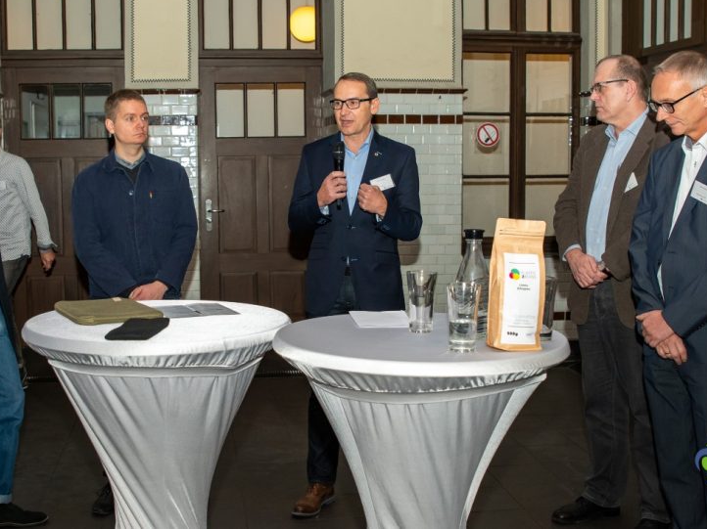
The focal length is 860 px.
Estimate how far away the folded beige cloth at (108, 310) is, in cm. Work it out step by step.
Opposite edges: (59, 314), (156, 308)
Real span ≈ 28.8 cm
Span in the image = √((156 − 59)² + (314 − 308)²) = 97 px
Distance from the camera = focal length × real span / span in the image = 860 × 28.8 / 97 = 255.3 cm
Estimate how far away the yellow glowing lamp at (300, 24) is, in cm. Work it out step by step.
Opposite edges: (302, 5), (302, 43)
Real span ≈ 28.1 cm
Span in the image = 43 − 5 = 38 px
Distance from the camera = focal length × real span / span in the image = 860 × 28.1 / 38 = 635.9 cm
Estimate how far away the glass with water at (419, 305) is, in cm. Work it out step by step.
Opposite edges: (421, 269), (421, 333)
Real span ≈ 17.1 cm
Span in the image = 333 − 269 = 64 px
Distance from the camera = focal length × real span / span in the image = 860 × 17.1 / 64 = 229.8 cm
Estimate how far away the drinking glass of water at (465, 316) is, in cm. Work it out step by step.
Opposite edges: (464, 281), (461, 352)
Real span ≈ 17.2 cm
Span in the image = √((464 − 461)² + (352 − 281)²) = 71 px
Distance from the camera = focal length × real span / span in the image = 860 × 17.2 / 71 = 208.3 cm
